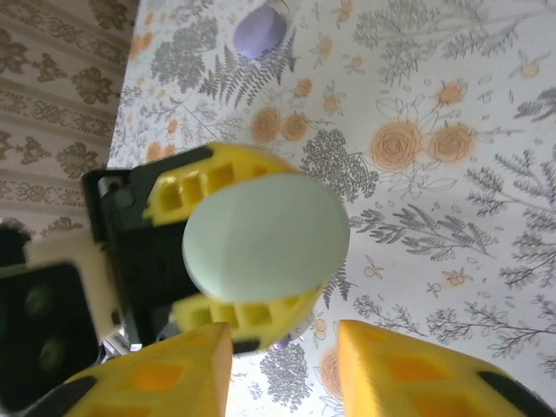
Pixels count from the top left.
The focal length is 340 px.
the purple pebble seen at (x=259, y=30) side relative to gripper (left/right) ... Left.
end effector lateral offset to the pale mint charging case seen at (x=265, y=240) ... 0.6 centimeters to the left.
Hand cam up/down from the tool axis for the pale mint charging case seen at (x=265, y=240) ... Up.
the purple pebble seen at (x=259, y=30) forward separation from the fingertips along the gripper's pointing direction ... 32.7 centimeters.
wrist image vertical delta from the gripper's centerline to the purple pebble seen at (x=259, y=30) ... 9.1 centimeters up.
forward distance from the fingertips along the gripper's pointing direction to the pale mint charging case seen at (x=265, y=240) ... 3.0 centimeters.
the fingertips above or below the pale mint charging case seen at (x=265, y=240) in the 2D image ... Below.
